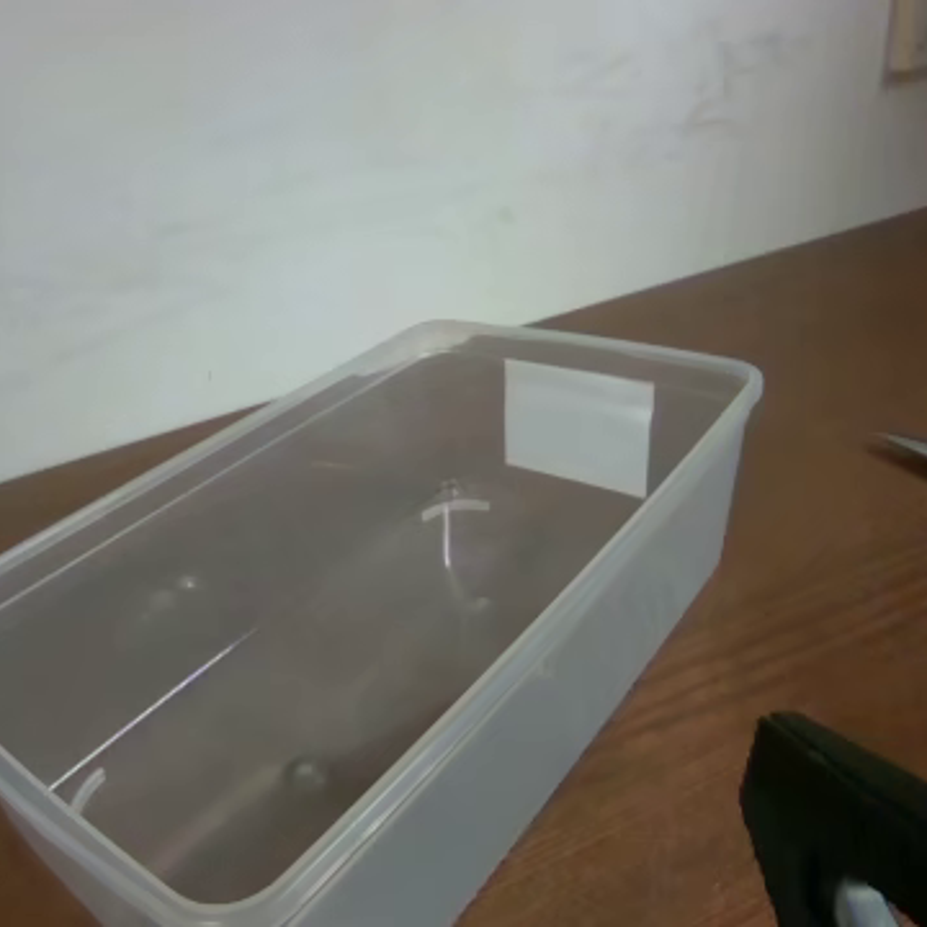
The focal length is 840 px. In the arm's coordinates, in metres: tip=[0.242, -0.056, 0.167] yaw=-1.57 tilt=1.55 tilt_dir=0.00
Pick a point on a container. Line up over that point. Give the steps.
Container: pixel (276, 681)
Spot straight below the gripper: below the picture
Error right in the picture ≈ -0.062 m
Error up in the picture ≈ 0.220 m
Picture right, in the arm's axes = (cos(yaw), sin(yaw)) = (cos(-1.57), sin(-1.57)) = (0.001, -1.000)
Picture up, in the arm's axes = (-sin(yaw), cos(yaw)) = (1.000, 0.001)
Move = error right × picture right + error up × picture up = -0.062 × (0.001, -1.000) + 0.220 × (1.000, 0.001) = (0.220, 0.062) m
New position = tip + move = (0.242, -0.056) + (0.220, 0.062) = (0.462, 0.006) m
Distance to move = √(0.220² + 0.062²) = 0.229 m
Lined up before moving (within 0.02 m)? 0.229 ≥ 0.02, so no
